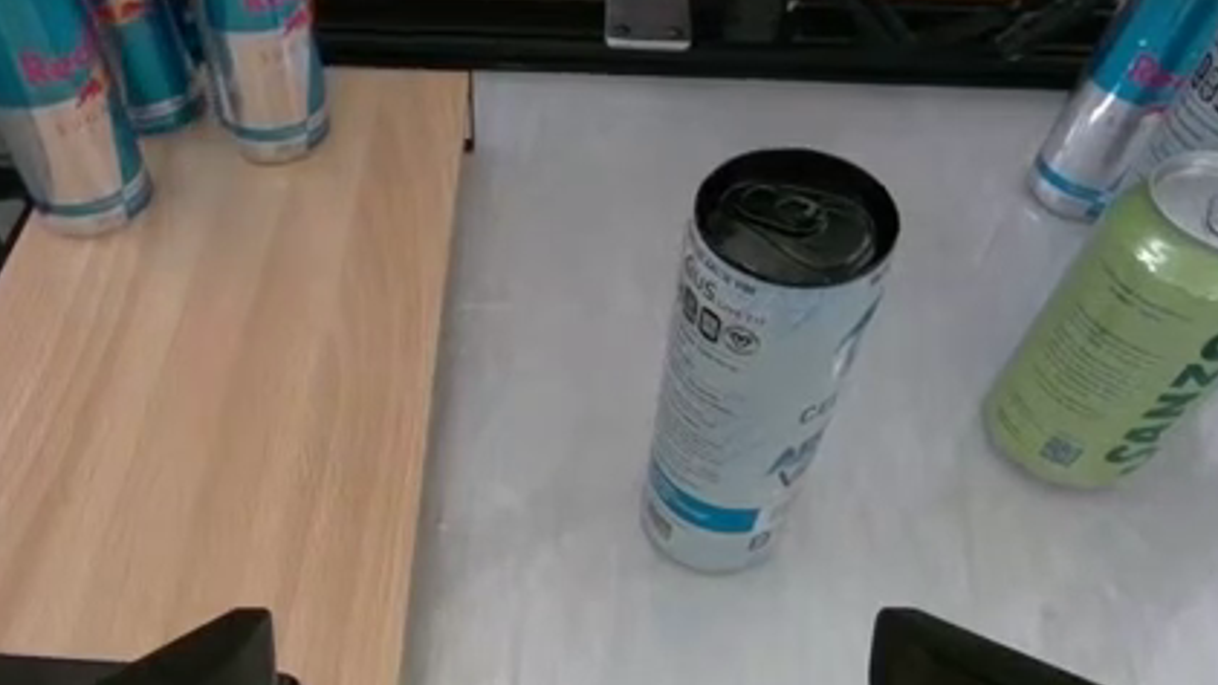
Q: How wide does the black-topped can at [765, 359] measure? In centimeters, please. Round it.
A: 5 centimeters, roughly.
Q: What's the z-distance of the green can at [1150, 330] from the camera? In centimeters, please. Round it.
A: Close to 31 centimeters.
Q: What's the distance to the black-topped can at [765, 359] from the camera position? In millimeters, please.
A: The black-topped can at [765, 359] sits about 261 millimeters away.
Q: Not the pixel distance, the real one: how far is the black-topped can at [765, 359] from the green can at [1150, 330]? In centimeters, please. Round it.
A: Just about 16 centimeters.
